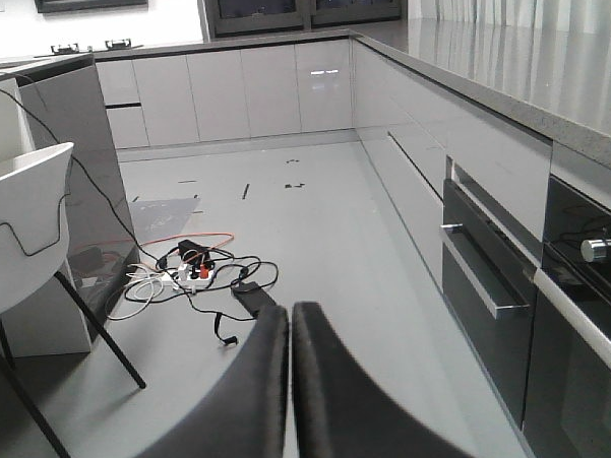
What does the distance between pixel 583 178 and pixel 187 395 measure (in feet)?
3.878

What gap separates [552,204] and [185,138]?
3291 millimetres

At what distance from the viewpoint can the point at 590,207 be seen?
2.394 ft

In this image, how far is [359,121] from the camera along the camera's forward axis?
3497 mm

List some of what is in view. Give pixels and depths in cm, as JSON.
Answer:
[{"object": "white chair", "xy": [20, 233], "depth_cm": 106.8}]

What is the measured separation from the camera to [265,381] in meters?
0.083

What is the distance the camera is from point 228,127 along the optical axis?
3.752 metres

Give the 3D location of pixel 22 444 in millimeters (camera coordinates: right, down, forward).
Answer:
(-757, 577, 1351)

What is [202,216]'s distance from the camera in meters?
2.709

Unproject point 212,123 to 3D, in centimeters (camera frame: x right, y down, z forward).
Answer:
(-69.7, -79.6, 373.5)

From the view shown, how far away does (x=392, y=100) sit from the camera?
83.47 inches

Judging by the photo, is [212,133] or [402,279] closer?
[402,279]

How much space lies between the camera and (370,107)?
2.851 meters

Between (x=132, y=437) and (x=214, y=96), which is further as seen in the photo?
(x=214, y=96)

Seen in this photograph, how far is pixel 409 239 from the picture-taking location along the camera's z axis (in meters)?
2.279

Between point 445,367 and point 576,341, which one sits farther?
point 445,367

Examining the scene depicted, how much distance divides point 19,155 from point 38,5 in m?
3.097

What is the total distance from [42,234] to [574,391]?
1.110 m
